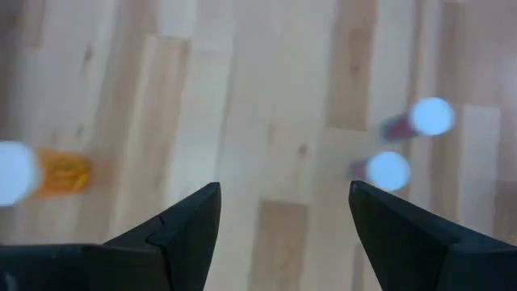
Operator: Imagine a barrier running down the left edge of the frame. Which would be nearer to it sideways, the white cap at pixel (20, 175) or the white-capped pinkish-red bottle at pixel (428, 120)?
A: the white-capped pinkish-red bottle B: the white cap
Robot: B
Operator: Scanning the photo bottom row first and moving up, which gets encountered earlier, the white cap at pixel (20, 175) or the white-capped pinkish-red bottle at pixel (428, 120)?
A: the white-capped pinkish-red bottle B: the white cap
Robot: B
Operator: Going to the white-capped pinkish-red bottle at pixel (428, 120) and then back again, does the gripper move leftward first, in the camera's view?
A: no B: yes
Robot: A
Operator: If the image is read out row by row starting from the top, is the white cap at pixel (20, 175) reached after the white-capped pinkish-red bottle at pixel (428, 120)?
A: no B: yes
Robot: B
